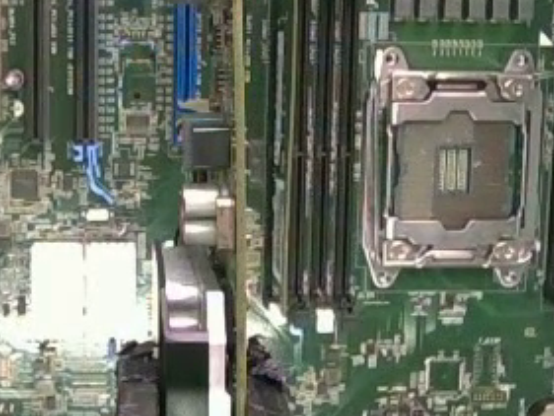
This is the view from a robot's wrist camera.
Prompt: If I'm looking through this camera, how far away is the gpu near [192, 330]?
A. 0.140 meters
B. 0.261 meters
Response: A. 0.140 meters

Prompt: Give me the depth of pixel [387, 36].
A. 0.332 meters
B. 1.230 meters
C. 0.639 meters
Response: A. 0.332 meters

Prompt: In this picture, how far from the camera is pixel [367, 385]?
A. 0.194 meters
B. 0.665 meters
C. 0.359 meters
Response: C. 0.359 meters

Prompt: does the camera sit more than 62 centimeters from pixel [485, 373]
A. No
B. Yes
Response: A. No

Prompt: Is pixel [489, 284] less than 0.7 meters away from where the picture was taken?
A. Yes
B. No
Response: A. Yes

